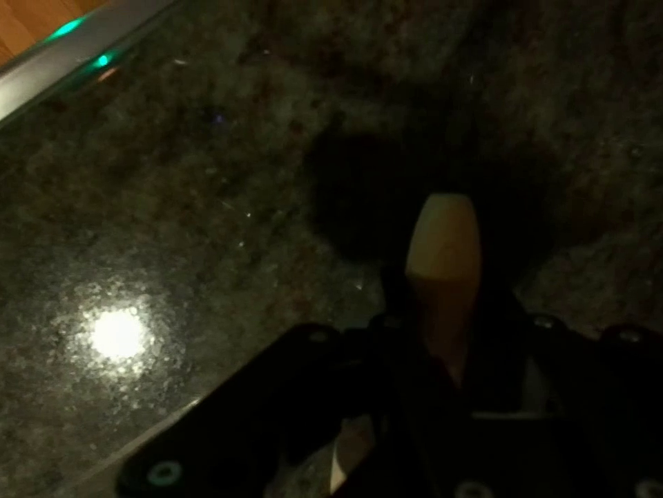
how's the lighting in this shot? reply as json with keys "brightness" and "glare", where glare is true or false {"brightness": "dark", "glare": true}
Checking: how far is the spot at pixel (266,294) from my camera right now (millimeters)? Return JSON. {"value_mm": 183}
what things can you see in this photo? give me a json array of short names ["black gripper", "tan rounded handle-like object", "speckled stone surface", "shiny metal edge", "green light spots", "bright light reflection"]
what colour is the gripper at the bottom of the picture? black
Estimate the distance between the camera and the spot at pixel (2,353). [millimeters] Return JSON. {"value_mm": 178}
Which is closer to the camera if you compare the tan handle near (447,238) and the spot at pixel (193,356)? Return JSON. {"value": "tan handle near (447,238)"}
